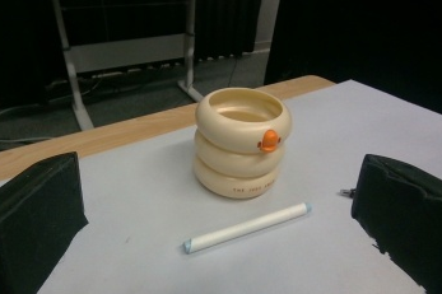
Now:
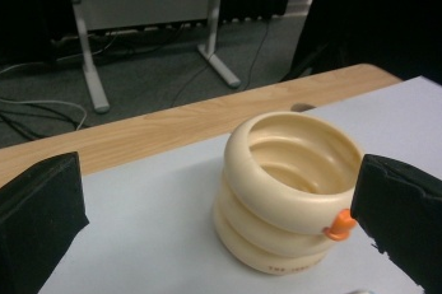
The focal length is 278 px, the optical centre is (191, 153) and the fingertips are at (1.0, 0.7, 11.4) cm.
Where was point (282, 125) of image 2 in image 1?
[234, 99]
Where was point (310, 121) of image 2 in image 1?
[252, 93]
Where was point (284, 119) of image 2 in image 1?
[235, 93]
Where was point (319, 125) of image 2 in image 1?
[258, 95]
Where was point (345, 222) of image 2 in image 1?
[270, 137]
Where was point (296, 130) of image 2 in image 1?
[244, 101]
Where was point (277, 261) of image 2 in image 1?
[238, 183]
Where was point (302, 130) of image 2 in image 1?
[248, 101]
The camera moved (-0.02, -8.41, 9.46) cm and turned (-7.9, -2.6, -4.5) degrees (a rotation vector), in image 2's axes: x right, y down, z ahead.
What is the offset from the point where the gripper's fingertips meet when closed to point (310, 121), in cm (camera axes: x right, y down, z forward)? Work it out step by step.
Match in image 1: (252, 93)
Lens distortion: small
With the camera's turn undone = (252, 93) rotated by (7.9, 2.6, 4.5) degrees = (274, 56)
Parallax in y = 56 - 121 = -65 px
Pixels from centre = 56 - 153 = -97 px
Depth = (focal length * move down - pixels from centre * move ahead) / parallax = (278 * (-8.41) - (-97) * 9.46) / (-65) = (-2337.98 - (-917.62)) / (-65) = -1420.36 / (-65) = 21.9 cm
Right of the camera = (x - centre x) * depth / focal length = (310 - 191) * 21.9 / 278 = 9.4 cm
Down from the camera = (y - centre y) * depth / focal length = (121 - 153) * 21.9 / 278 = -2.5 cm
From the fingertips = (right, down, depth) - fingertips = (9.4, -2.5, 21.9) - (1.0, 0.7, 11.4) = (8.4, -3.2, 10.5) cm
Would closing now pinch that exact spot? no
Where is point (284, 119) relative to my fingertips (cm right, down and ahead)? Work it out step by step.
Match in image 1: (235, 93)
Lens distortion: small
With the camera's turn undone = (235, 93) rotated by (7.9, 2.6, 4.5) degrees = (256, 55)
Parallax in y = 55 - 119 = -64 px
Pixels from centre = 55 - 153 = -98 px
Depth = (focal length * move down - pixels from centre * move ahead) / parallax = (278 * (-8.41) - (-98) * 9.46) / (-64) = (-2337.98 - (-927.08)) / (-64) = -1410.9 / (-64) = 22.0 cm
Right of the camera = (x - centre x) * depth / focal length = (284 - 191) * 22.0 / 278 = 7.4 cm
Down from the camera = (y - centre y) * depth / focal length = (119 - 153) * 22.0 / 278 = -2.7 cm
From the fingertips = (right, down, depth) - fingertips = (7.4, -2.7, 22.0) - (1.0, 0.7, 11.4) = (6.4, -3.4, 10.6) cm
Would closing now pinch that exact spot? no
